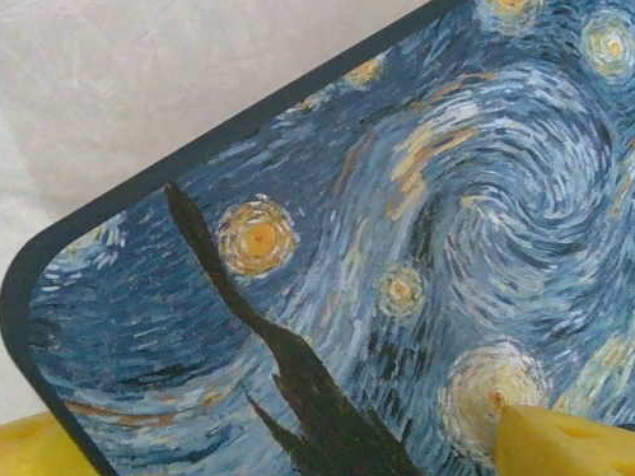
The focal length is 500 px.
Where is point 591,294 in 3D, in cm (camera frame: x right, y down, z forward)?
(5.5, 1.1, 10.3)

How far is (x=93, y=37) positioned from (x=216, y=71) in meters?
0.037

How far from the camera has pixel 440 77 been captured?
9.3 centimetres

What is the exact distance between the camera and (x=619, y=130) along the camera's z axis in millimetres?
107

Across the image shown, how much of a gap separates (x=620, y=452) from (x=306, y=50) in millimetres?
140

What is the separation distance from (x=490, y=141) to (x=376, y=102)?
0.96 inches

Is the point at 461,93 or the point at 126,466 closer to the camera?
the point at 126,466

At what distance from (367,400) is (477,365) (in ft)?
0.075

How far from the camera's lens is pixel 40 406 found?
13.6 centimetres

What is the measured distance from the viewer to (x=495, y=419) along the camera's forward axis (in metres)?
0.094

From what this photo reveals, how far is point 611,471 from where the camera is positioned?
0.221 feet

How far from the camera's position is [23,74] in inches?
5.44

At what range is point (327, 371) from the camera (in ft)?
0.273

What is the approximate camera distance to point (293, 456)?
8.1 cm

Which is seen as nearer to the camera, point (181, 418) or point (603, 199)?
point (181, 418)

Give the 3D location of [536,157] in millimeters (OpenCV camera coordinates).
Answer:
(42, -16, 99)

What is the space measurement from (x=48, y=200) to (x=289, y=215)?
9.2 centimetres

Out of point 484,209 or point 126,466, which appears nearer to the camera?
point 126,466

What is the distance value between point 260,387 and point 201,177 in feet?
0.113

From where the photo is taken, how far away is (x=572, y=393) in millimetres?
100

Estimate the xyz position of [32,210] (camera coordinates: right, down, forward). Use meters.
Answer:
(-0.081, -0.008, 0.137)
